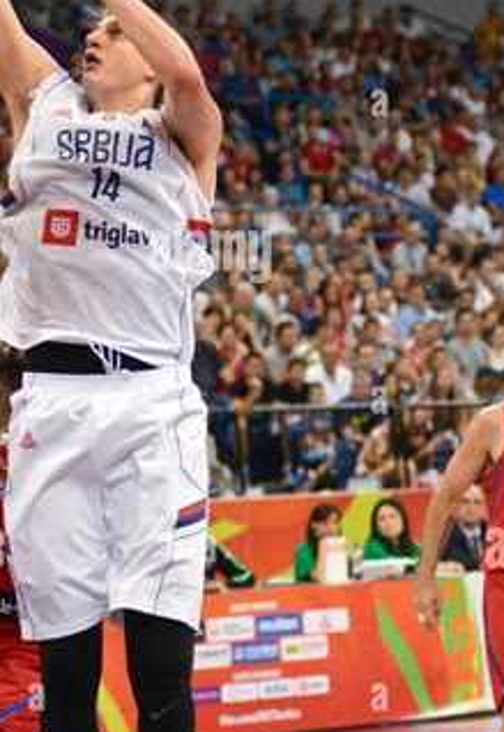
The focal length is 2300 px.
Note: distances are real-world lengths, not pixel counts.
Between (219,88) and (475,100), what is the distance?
379 centimetres

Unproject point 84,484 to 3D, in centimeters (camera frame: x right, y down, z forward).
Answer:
(-43, 30, 587)

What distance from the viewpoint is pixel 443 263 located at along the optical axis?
2247cm

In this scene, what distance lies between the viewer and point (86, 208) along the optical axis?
19.6ft

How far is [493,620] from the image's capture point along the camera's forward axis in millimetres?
9975

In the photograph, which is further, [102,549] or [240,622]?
[240,622]

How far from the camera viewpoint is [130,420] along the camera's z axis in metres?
5.87

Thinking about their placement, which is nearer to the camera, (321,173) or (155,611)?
(155,611)

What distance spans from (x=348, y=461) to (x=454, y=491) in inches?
315

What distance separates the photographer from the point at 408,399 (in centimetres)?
1915

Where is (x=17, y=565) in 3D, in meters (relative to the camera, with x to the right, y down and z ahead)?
(-0.60, 0.51, 5.90)

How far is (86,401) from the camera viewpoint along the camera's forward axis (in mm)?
5888

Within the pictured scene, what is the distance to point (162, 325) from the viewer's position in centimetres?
603

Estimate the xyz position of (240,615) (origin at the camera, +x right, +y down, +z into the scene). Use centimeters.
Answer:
(-8, 166, 1535)

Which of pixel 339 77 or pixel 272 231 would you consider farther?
pixel 339 77

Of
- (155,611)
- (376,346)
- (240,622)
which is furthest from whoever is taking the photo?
(376,346)

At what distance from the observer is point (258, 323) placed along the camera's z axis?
20.0 m

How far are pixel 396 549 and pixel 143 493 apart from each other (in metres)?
11.1

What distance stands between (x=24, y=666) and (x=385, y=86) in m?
20.9

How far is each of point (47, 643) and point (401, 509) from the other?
37.0ft

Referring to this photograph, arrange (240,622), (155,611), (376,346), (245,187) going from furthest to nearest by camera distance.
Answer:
(245,187) > (376,346) > (240,622) > (155,611)

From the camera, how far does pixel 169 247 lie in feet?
19.9

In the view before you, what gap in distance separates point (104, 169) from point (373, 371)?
43.9 feet
